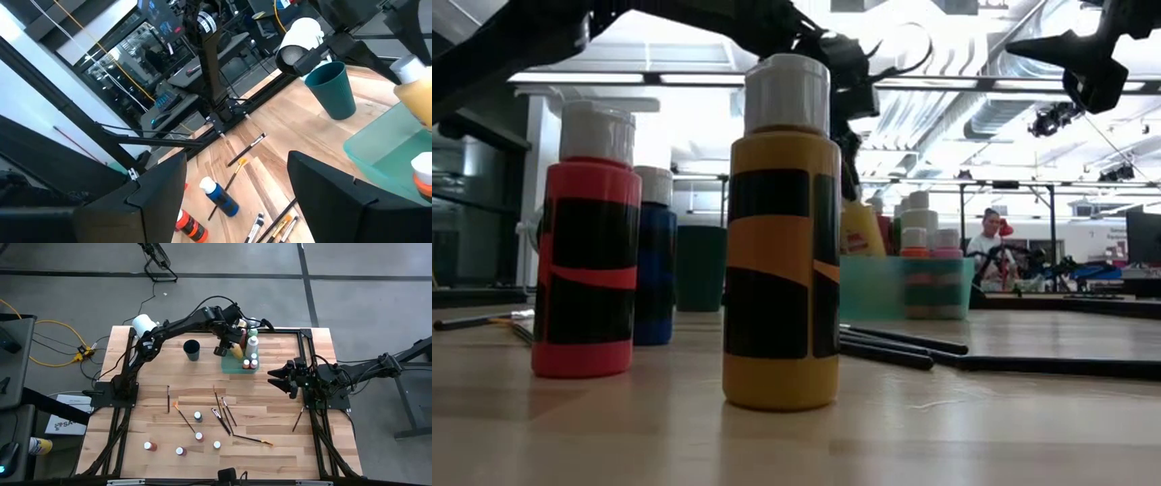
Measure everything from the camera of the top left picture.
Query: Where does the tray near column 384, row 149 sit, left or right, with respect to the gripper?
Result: I'd say right.
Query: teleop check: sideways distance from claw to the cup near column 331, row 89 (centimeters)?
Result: That's 20.8 centimeters right.
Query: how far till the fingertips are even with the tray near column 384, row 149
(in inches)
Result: Roughly 8.5 inches.
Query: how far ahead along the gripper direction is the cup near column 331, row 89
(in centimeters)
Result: 32.5 centimeters more.
